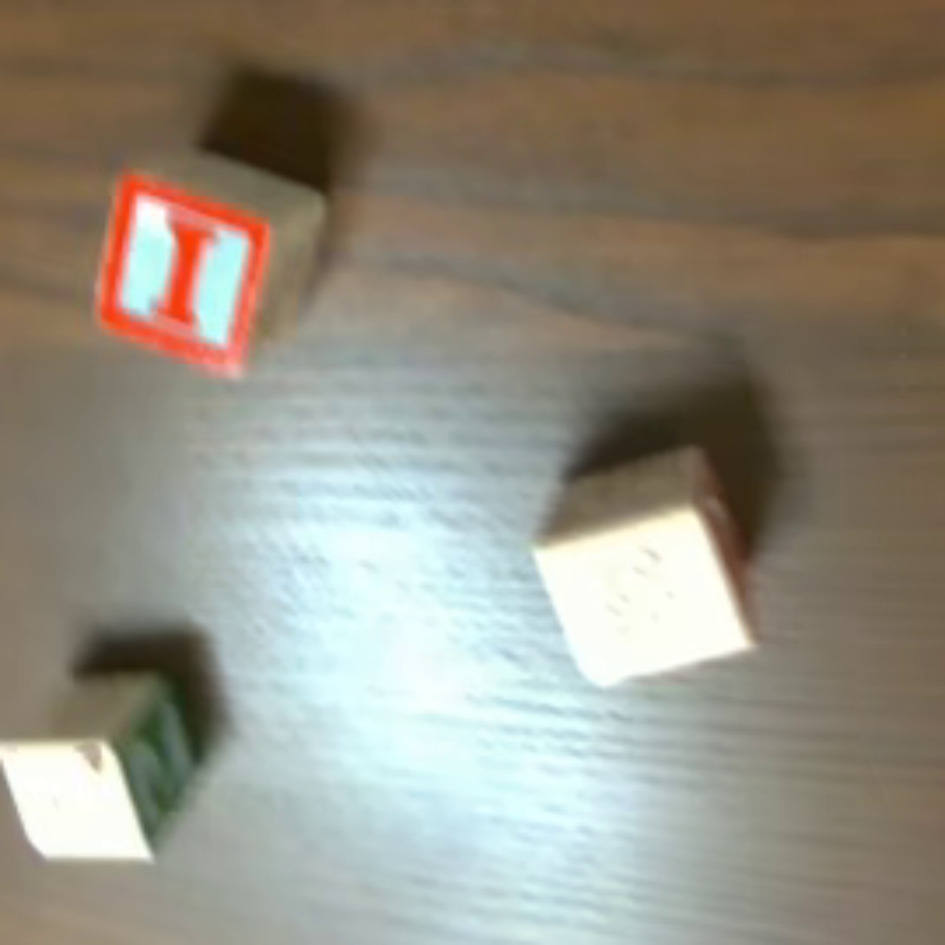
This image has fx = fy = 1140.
In reality, the pale block located at (96,778) is 41 mm wide.
Looking at the red-edged block located at (211,236) and the pale block located at (96,778), the one further back is the pale block.
The red-edged block located at (211,236) and the pale block located at (96,778) sit about 126 mm from each other.
